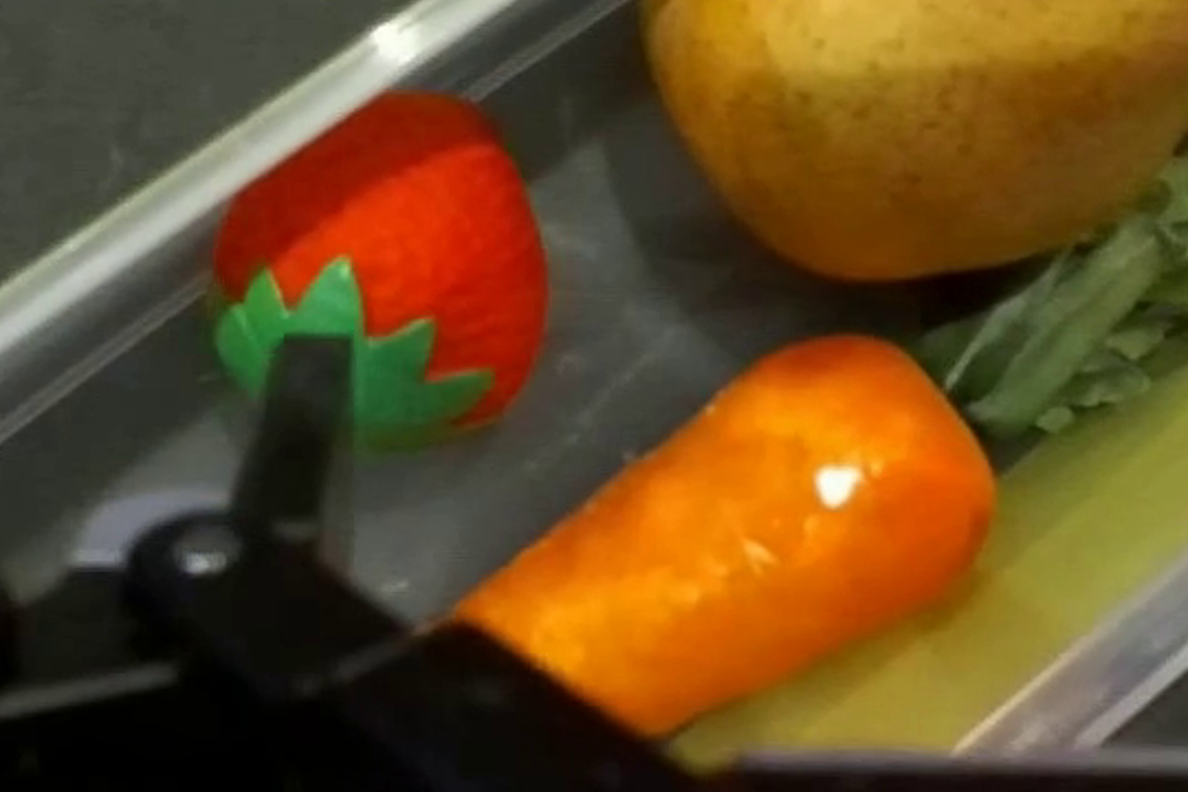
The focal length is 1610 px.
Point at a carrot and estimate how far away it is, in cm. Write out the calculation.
Location: (793, 524)
Edge pixels: (654, 450), (820, 658)
Size in the image = √((820 − 654)² + (658 − 450)²) = 266 px
Actual size ≈ 3.4 cm
Distance = focal length × actual size ÷ size in the image = 1610 × 3.4 ÷ 266 = 20.6 cm
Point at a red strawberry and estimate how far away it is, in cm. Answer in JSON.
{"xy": [381, 245], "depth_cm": 19.0}
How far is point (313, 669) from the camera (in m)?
0.096
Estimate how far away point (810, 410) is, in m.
0.209
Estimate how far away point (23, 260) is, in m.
0.227
